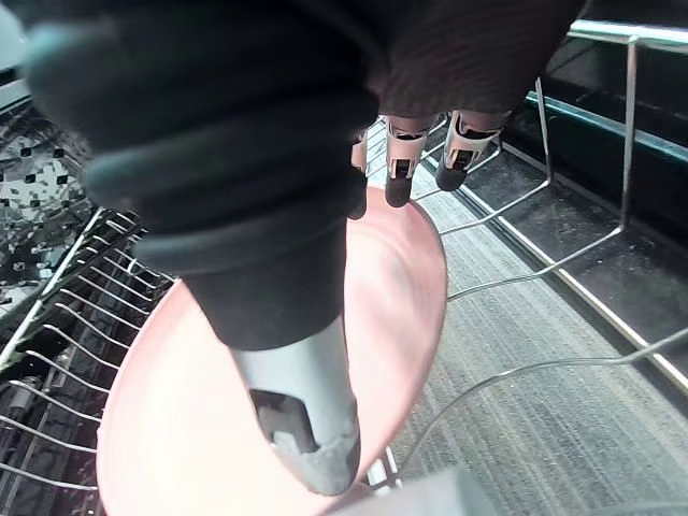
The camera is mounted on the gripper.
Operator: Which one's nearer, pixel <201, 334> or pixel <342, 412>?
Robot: pixel <342, 412>
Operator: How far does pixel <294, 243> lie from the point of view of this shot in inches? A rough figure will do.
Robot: roughly 2 inches
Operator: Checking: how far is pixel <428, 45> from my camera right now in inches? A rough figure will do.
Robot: roughly 3 inches
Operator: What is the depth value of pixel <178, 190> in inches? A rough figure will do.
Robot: roughly 2 inches
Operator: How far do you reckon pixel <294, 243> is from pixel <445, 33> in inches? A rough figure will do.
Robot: roughly 2 inches
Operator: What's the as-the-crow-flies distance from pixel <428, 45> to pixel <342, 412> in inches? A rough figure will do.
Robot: roughly 3 inches
